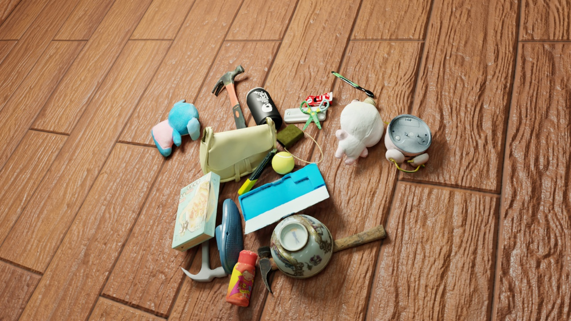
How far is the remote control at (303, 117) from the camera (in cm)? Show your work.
Opposite edges: (283, 116), (326, 113)
Real size across the line of sight ≈ 13.5 cm
Size in pixels = √((326 − 283)² + (116 − 113)²) = 43 px
Focal length ≈ 410 px
Depth = focal length × real size ÷ size in pixels = 410 × 13.5 ÷ 43 = 128.7 cm
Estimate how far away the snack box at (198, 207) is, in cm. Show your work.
Opposite edges: (203, 176), (192, 247)
Real size across the line of sight ≈ 20.3 cm
Size in pixels = √((203 − 192)² + (247 − 176)²) = 72 px
Depth = focal length × real size ÷ size in pixels = 410 × 20.3 ÷ 72 = 115.6 cm
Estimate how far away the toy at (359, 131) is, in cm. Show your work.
Opposite edges: (369, 97), (350, 164)
Real size across the line of sight ≈ 19.3 cm
Size in pixels = √((369 − 350)² + (164 − 97)²) = 70 px
Depth = focal length × real size ÷ size in pixels = 410 × 19.3 ÷ 70 = 113.0 cm
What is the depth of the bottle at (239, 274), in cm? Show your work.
Opposite edges: (248, 250), (236, 305)
Real size across the line of sight ≈ 14.3 cm
Size in pixels = √((248 − 236)² + (305 − 250)²) = 56 px
Depth = focal length × real size ÷ size in pixels = 410 × 14.3 ÷ 56 = 104.7 cm
